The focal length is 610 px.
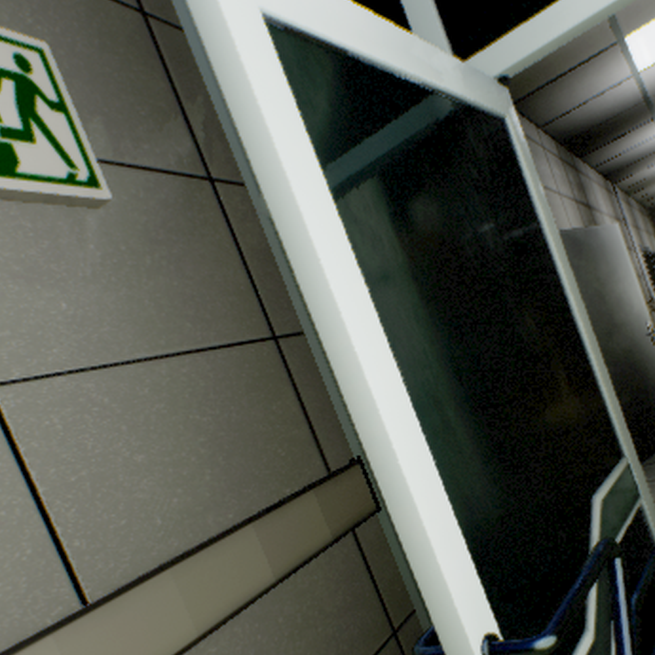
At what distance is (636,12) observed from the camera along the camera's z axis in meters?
4.61

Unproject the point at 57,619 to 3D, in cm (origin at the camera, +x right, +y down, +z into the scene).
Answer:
(-48, 53, 111)

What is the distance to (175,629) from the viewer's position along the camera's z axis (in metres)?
1.20

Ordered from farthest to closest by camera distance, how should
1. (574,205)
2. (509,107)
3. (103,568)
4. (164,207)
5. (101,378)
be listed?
(574,205) > (164,207) > (509,107) > (101,378) > (103,568)

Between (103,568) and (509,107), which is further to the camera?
(509,107)

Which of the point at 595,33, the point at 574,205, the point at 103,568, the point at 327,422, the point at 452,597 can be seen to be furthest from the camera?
the point at 574,205

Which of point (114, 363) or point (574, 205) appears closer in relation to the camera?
point (114, 363)

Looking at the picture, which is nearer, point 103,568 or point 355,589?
point 103,568

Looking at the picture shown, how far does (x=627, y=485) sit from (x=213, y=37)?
127 cm

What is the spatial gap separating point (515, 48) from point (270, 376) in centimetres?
106

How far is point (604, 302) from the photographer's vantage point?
495 cm

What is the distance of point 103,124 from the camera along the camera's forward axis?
67.5 inches

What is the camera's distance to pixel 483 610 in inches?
30.8

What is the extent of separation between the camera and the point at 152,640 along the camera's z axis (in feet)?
3.80

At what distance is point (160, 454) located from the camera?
142cm

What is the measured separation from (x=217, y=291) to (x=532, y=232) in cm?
86

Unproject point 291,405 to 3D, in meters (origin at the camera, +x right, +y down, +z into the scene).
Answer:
(-0.10, 0.24, 1.82)

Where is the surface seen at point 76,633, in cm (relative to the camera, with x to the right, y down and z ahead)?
(-43, 54, 107)

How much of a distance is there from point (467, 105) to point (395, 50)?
0.30 metres

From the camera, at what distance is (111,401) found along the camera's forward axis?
4.56ft

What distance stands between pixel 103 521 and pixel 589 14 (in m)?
1.54

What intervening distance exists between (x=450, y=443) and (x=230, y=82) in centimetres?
57

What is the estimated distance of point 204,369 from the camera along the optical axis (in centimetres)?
162
